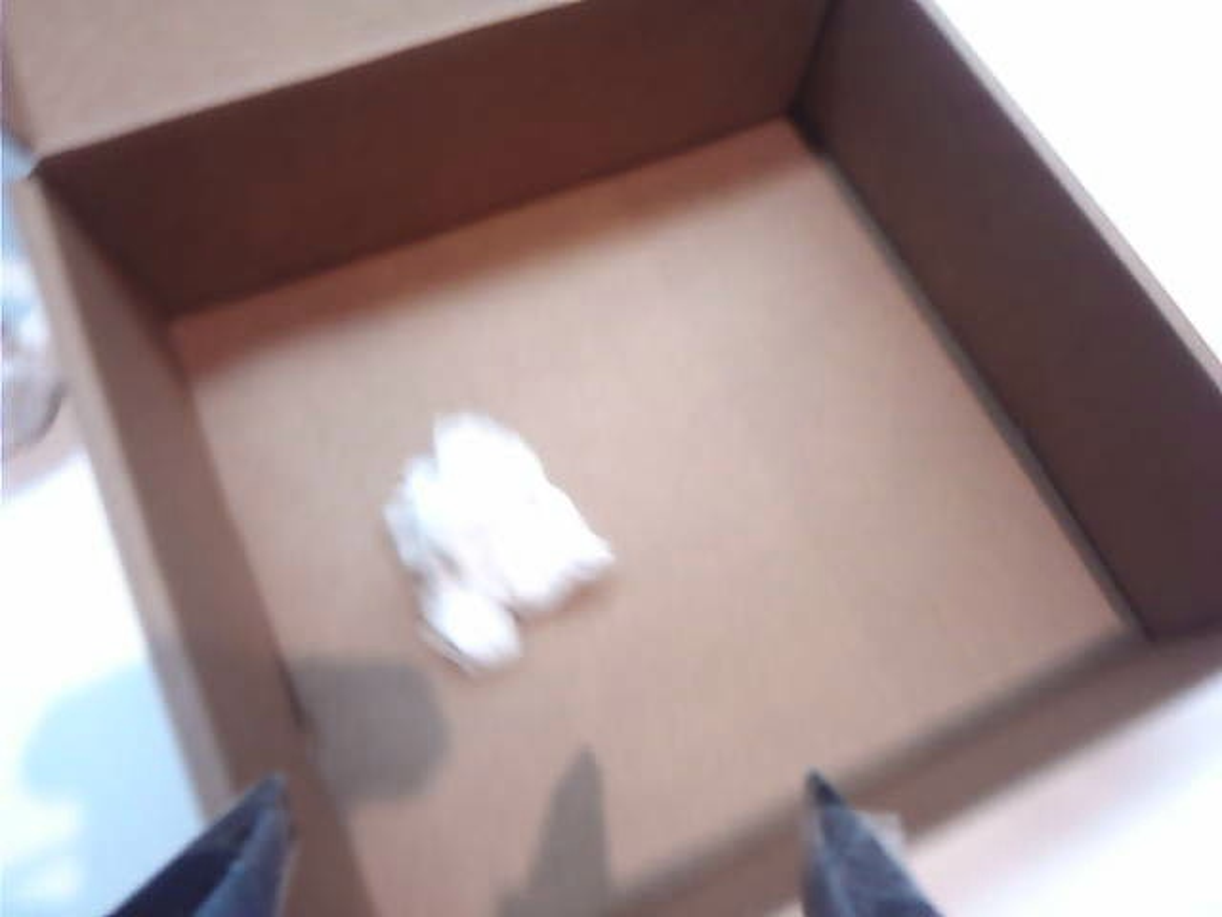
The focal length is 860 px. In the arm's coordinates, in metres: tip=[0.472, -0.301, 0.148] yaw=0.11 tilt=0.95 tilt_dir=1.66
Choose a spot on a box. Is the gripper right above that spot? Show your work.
Box: at (881, 415)
Where the gripper would land: (564, 841)
Gap right in the image: about 0.080 m
Gap up in the image: about 0.106 m
Image right, in the arm's axes = (cos(yaw), sin(yaw)) = (cos(0.11), sin(0.11)) = (0.994, 0.110)
Image up, in the arm's axes = (-sin(yaw), cos(yaw)) = (-0.110, 0.994)
Move = gap right * image right + gap up * image up = 0.080 * (0.994, 0.110) + 0.106 * (-0.110, 0.994) = (0.068, 0.114) m
Target = tip + move = (0.472, -0.301) + (0.068, 0.114) = (0.540, -0.187) m
Distance to move = sqrt(0.068^2 + 0.114^2) = 0.133 m
Lined up (within 0.02 m)? 0.133 >= 0.02, so no
